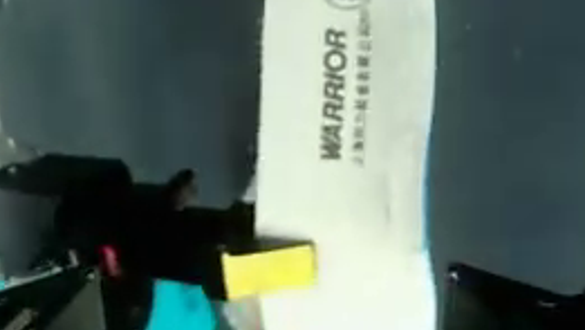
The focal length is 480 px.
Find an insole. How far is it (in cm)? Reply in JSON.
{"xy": [350, 142], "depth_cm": 18.2}
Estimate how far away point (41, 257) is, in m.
0.205
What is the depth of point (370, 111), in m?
0.177
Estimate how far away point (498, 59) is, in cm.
27.7
